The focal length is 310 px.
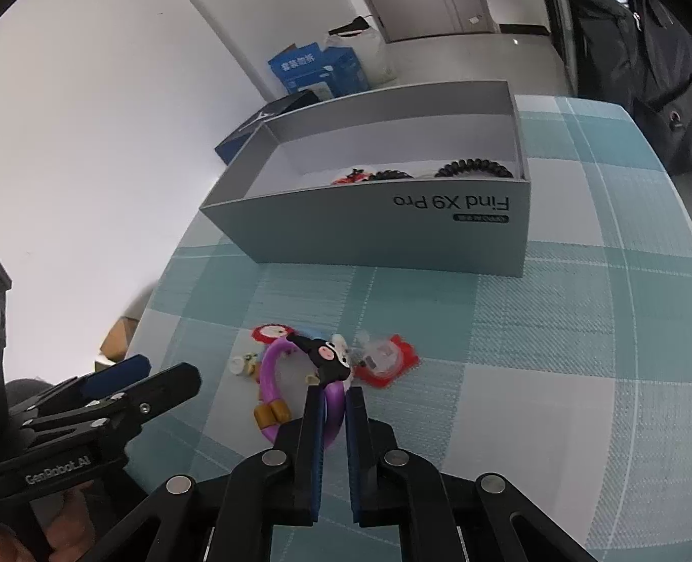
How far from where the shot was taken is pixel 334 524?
11.0 centimetres

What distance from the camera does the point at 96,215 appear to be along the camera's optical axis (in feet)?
2.270

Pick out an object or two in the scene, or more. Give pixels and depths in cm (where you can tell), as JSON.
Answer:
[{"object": "checked tablecloth", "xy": [529, 368], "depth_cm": 11.6}, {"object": "gold beads", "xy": [272, 411], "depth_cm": 13.4}, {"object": "purple bracelet", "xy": [276, 368]}, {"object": "open grey box", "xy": [377, 227], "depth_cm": 14.7}, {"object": "black cartoon charm", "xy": [327, 355], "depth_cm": 11.9}, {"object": "black coil tie", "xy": [473, 168]}]

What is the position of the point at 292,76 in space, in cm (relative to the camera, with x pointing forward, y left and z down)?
(114.8, 22.1, -90.8)

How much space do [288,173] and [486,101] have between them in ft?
0.544

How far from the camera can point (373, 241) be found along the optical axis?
0.158 metres

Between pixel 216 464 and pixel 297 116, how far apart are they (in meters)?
0.241

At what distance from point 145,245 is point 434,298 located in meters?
0.985

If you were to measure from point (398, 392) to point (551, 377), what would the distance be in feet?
0.234

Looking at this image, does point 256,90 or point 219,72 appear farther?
point 256,90

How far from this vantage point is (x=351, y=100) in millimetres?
186

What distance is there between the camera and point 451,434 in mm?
116

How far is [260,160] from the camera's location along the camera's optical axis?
0.729ft

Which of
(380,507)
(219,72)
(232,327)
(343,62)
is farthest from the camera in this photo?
(343,62)

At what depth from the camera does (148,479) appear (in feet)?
0.518

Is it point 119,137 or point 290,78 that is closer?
point 119,137

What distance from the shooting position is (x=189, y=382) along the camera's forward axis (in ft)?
0.452

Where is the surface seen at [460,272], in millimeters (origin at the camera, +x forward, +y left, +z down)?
(156, -60, -5)
